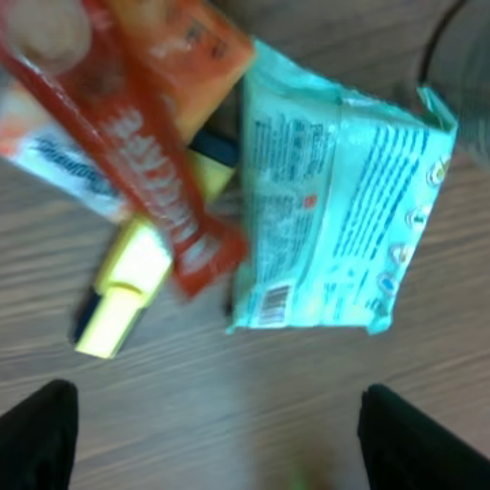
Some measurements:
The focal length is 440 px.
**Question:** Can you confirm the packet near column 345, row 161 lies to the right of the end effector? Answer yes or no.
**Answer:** Yes

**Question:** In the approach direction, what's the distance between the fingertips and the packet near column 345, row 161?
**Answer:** Ignoring sideways offset, the packet near column 345, row 161 is ahead of the fingertips along the gripper's axis by 0.074 m.

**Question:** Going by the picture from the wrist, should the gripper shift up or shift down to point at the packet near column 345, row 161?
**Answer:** To face the packet near column 345, row 161 head-on, the arm should shift in its camera frame up.

